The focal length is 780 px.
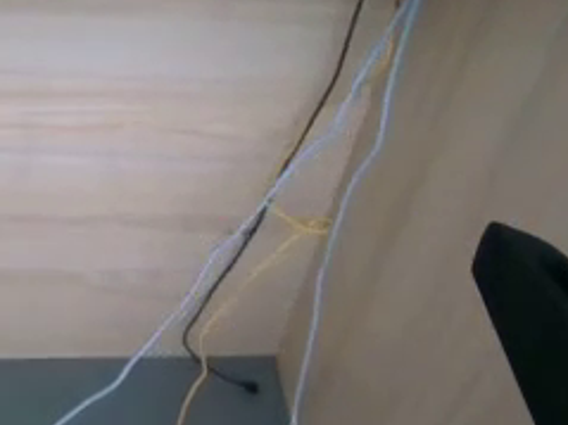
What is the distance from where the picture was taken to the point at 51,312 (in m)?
1.220

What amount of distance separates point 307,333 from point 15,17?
64.1 cm

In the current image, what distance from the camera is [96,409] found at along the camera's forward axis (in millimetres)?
1241

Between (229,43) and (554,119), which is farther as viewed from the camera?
(229,43)

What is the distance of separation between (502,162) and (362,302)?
1.091ft

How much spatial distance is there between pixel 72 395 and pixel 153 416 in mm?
136

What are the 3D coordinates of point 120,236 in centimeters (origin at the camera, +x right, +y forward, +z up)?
(-23.4, 113.8, -3.7)

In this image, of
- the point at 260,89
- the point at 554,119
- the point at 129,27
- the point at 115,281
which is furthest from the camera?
the point at 115,281

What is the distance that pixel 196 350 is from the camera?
4.425ft

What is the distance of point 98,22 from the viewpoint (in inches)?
35.89

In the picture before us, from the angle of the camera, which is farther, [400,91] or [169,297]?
[169,297]

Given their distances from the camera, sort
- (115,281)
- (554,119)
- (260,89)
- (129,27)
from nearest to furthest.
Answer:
1. (554,119)
2. (129,27)
3. (260,89)
4. (115,281)

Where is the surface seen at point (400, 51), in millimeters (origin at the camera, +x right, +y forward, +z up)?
(125, 962, 176)

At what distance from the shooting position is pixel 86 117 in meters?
0.992

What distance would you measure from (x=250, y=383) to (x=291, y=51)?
59.7 cm

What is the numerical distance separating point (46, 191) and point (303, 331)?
0.464 meters

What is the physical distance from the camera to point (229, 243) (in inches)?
46.61

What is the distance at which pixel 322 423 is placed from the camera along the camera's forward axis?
1184 millimetres

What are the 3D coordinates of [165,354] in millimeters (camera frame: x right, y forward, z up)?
(-198, 1339, -246)

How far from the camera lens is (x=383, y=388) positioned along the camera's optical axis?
998 millimetres

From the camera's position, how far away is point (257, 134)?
1062 mm

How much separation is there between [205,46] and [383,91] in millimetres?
218

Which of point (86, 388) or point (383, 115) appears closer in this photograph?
point (383, 115)
